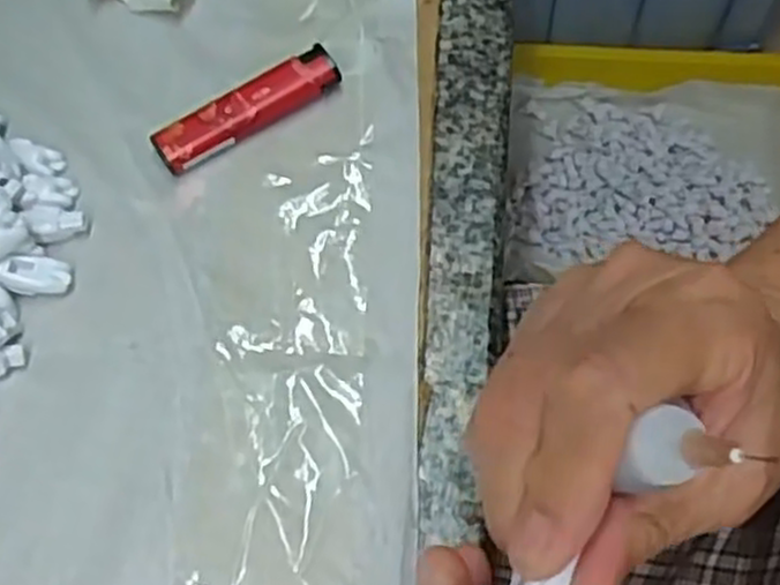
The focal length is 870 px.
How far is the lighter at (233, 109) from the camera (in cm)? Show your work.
Edges: (160, 156), (335, 62)
Actual span ≈ 7.7 cm
Span in pixels = √((335 − 160)² + (156 − 62)²) = 199 px
Distance = focal length × actual span / span in pixels = 870 × 7.7 / 199 = 33.7 cm
